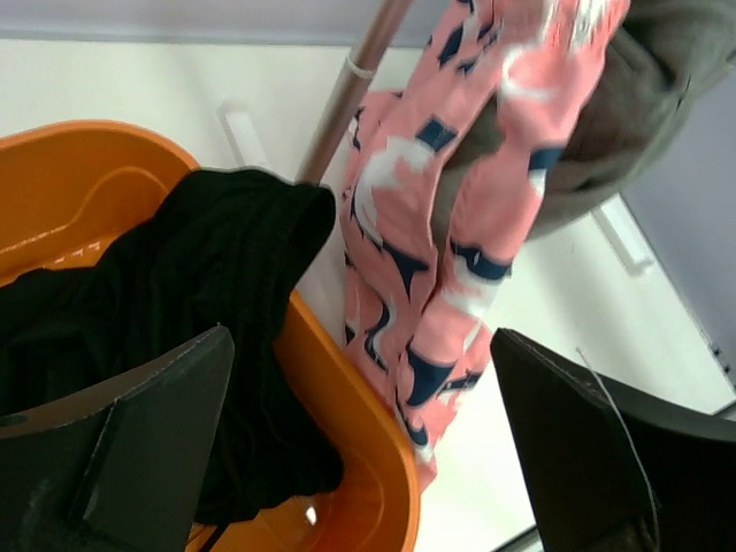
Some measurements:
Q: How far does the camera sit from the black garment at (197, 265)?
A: Approx. 31.7 cm
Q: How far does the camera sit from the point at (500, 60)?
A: Approx. 18.5 cm
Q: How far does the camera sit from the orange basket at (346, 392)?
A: Approx. 32.5 cm
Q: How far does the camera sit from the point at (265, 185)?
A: Approx. 32.4 cm
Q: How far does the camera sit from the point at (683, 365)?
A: Approx. 67.4 cm
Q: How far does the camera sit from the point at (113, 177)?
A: Approx. 36.2 cm
